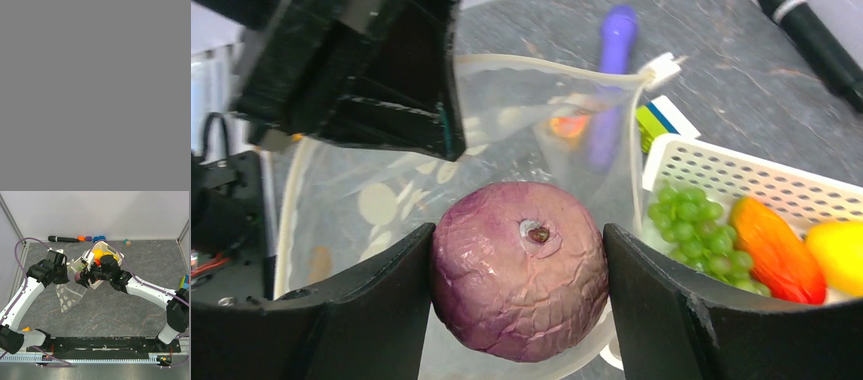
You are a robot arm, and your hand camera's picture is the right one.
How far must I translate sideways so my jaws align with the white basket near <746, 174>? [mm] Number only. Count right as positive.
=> 210
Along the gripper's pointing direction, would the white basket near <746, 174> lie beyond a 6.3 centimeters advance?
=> yes
